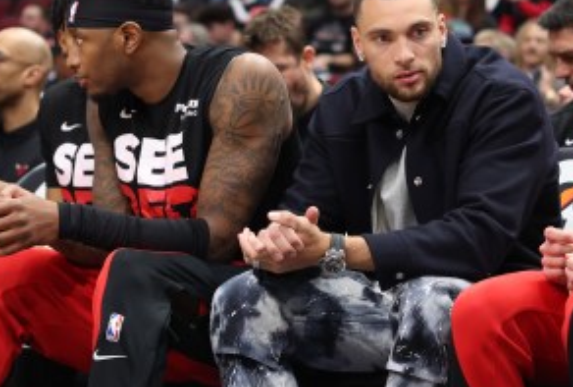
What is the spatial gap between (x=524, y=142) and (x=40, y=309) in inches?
55.3

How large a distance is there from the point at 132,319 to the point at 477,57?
3.61 feet

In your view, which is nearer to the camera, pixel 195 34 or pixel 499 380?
pixel 499 380

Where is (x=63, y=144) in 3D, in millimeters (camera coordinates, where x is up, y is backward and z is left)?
(145, -5319, 662)

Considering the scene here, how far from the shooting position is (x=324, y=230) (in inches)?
184

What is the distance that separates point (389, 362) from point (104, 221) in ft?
3.17

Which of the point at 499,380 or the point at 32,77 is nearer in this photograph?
the point at 499,380

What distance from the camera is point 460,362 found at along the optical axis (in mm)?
3888

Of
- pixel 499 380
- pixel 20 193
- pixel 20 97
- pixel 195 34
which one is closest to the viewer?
pixel 499 380

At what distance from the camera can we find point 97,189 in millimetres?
5048

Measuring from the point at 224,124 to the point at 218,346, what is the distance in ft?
2.54

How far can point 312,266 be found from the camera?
4285 millimetres

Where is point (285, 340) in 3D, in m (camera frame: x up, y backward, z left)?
(-0.36, -4.29, 0.00)

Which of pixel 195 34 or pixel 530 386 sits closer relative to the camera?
pixel 530 386

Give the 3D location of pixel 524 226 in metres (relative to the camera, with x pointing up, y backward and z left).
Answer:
(-0.08, -4.44, -0.60)

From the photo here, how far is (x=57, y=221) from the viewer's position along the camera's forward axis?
180 inches

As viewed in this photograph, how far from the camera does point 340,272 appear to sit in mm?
4328

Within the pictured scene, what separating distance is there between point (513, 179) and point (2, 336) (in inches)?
57.1

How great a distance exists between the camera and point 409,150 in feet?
14.7

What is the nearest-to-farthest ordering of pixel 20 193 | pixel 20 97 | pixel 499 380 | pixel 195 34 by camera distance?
pixel 499 380 → pixel 20 193 → pixel 20 97 → pixel 195 34

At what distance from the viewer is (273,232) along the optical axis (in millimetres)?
4149

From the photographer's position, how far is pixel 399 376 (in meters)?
4.04

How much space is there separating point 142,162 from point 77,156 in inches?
14.3
